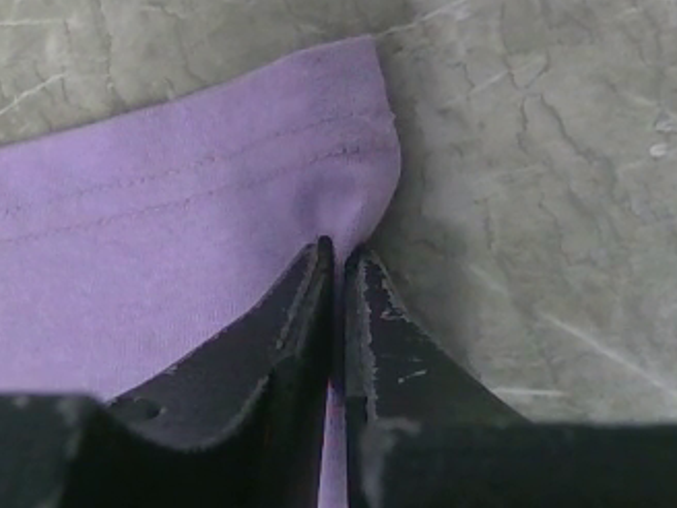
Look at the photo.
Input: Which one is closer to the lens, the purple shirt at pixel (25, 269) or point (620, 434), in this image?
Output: point (620, 434)
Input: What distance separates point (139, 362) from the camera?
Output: 17.2 centimeters
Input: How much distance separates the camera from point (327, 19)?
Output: 14.9 centimeters
